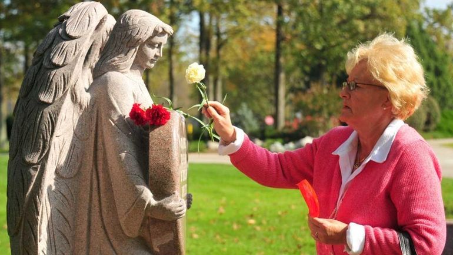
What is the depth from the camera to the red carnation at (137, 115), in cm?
336.7
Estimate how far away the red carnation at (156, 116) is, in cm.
334.0
